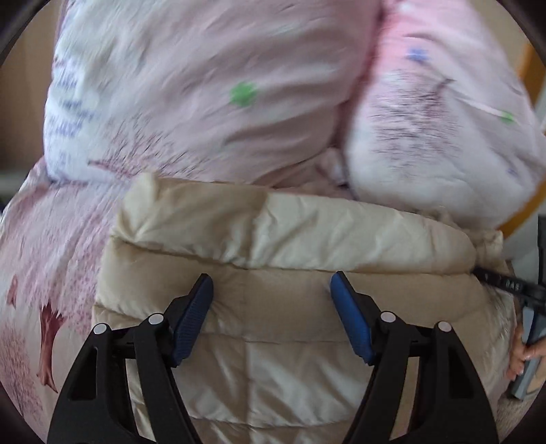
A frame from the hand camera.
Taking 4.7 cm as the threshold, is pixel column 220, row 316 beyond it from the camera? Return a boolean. true
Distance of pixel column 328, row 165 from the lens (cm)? I'd say 24.0 cm.
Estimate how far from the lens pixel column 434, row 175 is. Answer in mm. 205 mm, roughly.
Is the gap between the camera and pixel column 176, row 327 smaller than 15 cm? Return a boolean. true
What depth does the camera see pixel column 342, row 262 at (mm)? Maybe 133 mm.
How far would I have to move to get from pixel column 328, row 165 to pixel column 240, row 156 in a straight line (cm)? About 11.2 cm.
